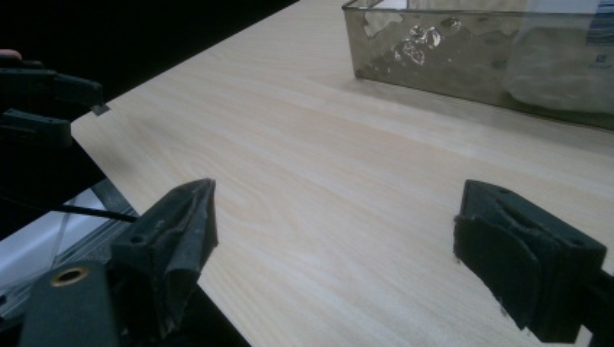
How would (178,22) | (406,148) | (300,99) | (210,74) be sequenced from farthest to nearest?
(178,22), (210,74), (300,99), (406,148)

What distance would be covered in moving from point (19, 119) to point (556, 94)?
0.398 meters

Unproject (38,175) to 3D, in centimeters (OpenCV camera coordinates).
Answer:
(-97.4, 0.9, 113.4)

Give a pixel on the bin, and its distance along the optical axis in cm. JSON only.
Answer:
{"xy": [464, 58], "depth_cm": 25.1}

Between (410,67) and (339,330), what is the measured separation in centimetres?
23.7

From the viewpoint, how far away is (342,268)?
0.618 ft

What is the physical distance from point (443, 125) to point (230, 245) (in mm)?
195

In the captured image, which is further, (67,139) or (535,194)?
(67,139)

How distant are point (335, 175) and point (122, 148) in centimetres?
26.7

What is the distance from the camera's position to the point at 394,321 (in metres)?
0.159

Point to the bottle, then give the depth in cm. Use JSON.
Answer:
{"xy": [556, 68], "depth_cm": 21.3}

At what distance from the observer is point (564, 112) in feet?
0.748

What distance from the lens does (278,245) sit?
21.2 centimetres

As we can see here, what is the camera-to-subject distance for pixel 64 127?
253mm

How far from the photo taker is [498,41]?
225mm

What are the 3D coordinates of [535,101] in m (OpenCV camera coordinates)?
(0.172, -0.054, 0.236)

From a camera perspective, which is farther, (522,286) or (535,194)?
(535,194)

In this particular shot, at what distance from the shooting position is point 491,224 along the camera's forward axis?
8.1cm

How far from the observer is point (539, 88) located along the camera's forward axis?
227mm
